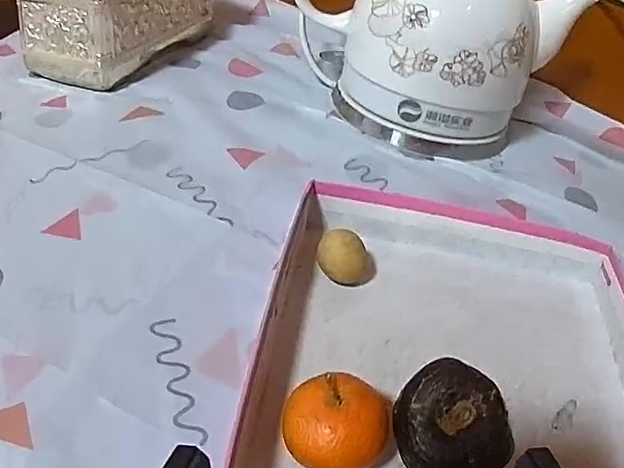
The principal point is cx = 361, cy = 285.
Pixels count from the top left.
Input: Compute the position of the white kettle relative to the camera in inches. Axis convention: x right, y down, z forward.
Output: (2.2, -7.4, 12.8)
